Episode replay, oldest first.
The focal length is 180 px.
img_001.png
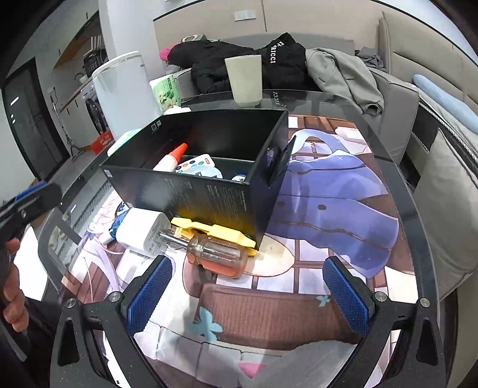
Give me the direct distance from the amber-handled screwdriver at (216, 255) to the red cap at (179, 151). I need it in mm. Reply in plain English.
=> My estimate is 168 millimeters.
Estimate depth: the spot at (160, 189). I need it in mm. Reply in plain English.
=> I'd say 130 millimeters.
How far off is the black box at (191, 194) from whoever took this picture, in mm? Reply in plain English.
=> Roughly 120 millimeters from the viewpoint.
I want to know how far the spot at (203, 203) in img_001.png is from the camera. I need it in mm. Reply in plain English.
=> 122 millimeters, roughly.
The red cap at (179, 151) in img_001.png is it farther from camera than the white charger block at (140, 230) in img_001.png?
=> Yes.
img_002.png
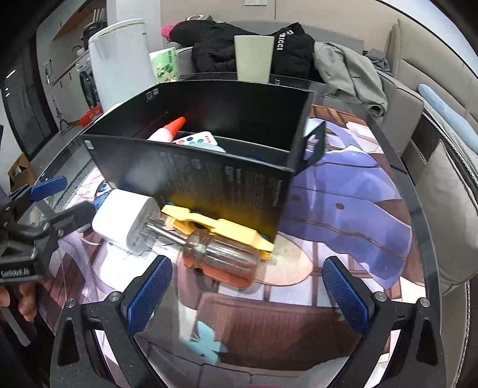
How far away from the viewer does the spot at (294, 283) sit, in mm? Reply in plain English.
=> Estimated at 108 millimeters.
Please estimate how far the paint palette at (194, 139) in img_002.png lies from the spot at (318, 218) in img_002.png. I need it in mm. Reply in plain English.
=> Roughly 153 millimeters in a straight line.
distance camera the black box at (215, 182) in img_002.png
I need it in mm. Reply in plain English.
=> About 84 millimeters from the camera.
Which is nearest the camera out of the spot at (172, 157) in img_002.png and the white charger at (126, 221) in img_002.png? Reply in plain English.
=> The spot at (172, 157) in img_002.png, it seems.
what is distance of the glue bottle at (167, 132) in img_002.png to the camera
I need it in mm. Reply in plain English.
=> Approximately 172 millimeters.
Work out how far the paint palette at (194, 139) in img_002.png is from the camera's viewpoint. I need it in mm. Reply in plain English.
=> It's 190 millimeters away.
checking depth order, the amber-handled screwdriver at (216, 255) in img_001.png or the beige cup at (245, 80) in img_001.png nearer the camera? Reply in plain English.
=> Should be the amber-handled screwdriver.
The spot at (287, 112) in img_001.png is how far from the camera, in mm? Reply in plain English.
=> Looks like 161 millimeters.
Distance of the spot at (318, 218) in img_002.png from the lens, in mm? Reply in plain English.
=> Roughly 138 millimeters from the viewpoint.
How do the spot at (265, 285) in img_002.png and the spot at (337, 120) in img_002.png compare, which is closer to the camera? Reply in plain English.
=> It looks like the spot at (265, 285) in img_002.png is nearer.
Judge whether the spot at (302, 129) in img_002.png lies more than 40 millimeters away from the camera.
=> Yes.
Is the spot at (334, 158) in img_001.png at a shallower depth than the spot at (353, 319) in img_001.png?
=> No.
